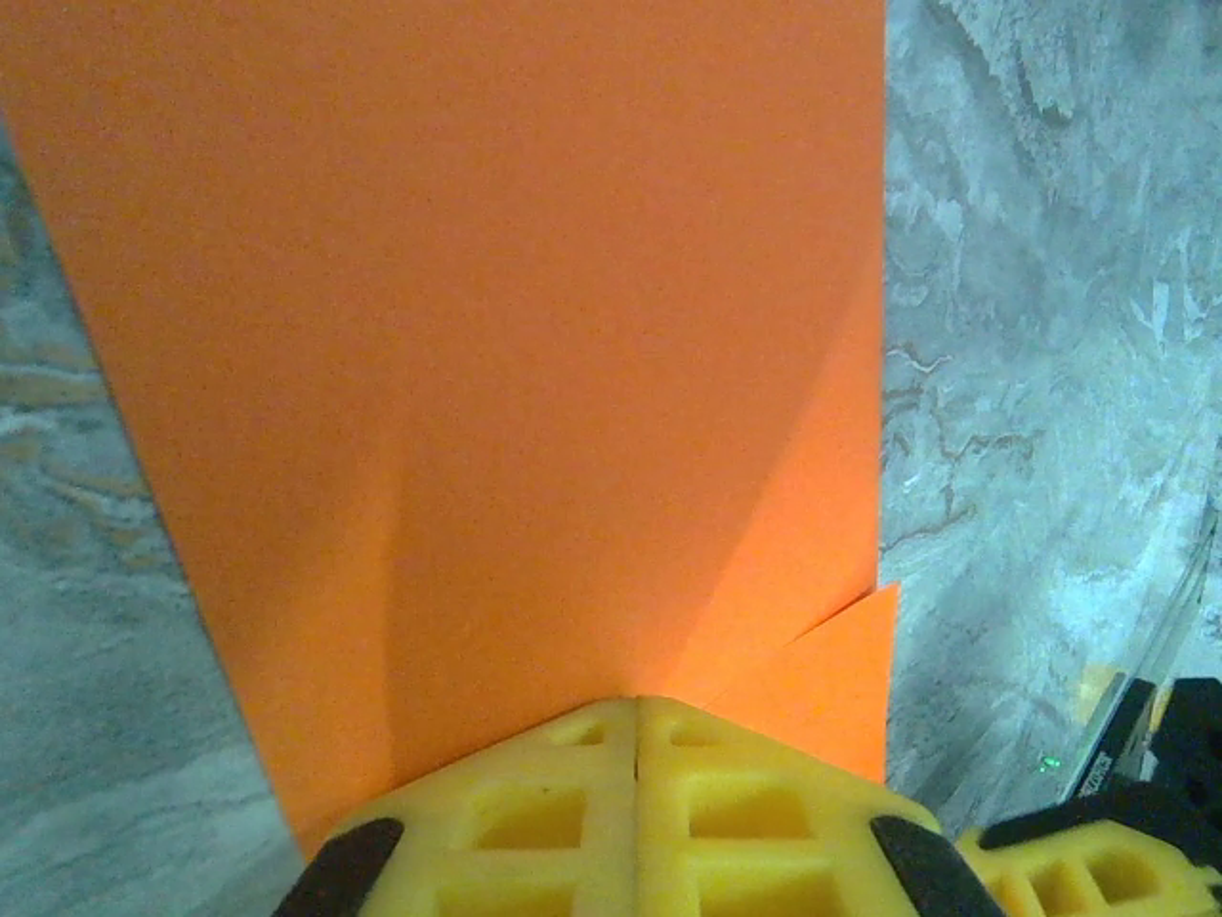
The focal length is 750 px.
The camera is 5.9 cm above the table.
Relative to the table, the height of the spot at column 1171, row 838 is 4.9 cm.
